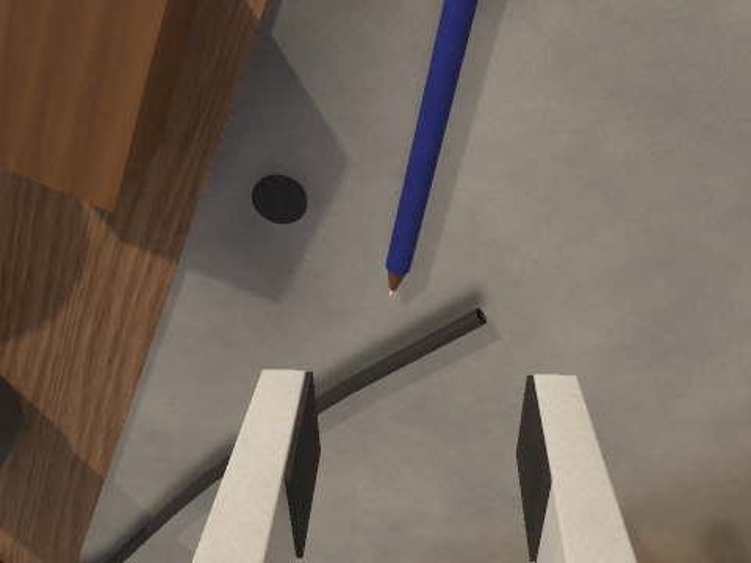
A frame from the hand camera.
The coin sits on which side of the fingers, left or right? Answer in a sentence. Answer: The answer is left.
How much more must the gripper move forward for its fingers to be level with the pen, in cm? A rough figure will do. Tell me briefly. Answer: Close to 11 cm.
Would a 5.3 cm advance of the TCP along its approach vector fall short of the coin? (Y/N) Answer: Y
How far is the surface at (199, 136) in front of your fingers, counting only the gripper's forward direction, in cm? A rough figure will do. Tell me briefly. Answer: About 12 cm along the axis.
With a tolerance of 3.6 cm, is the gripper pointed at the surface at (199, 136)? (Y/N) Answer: N
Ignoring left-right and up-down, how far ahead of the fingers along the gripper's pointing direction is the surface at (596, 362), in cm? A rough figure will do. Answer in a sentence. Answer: It's 12 cm.
